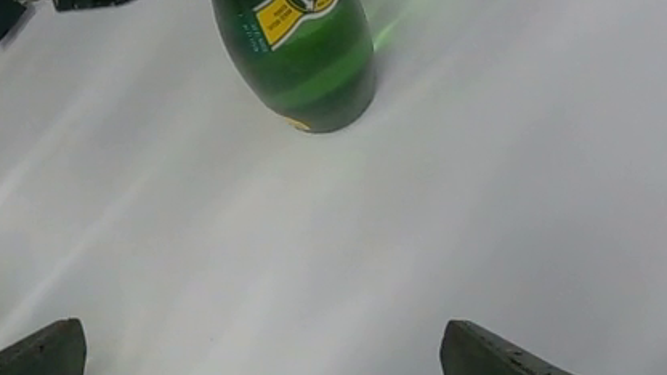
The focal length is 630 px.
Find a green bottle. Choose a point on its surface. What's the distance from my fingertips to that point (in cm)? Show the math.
Where the fingertips would meet: at (261, 331), depth ≈ 14.9 cm
Green bottle: at (300, 32), depth ≈ 26.7 cm
Forward = object depth - fingertip depth = 26.7 - 14.9 = 11.8 cm
Right of the fingertips ≈ 1.6 cm
Down from the fingertips ≈ -11.4 cm
Distance = √(forward² + right² + down²) = √(11.8² + 1.6² + (-11.4)²) = 16.5 cm
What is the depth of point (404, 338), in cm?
32.7
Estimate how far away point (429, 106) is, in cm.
34.6
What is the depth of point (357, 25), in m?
0.292
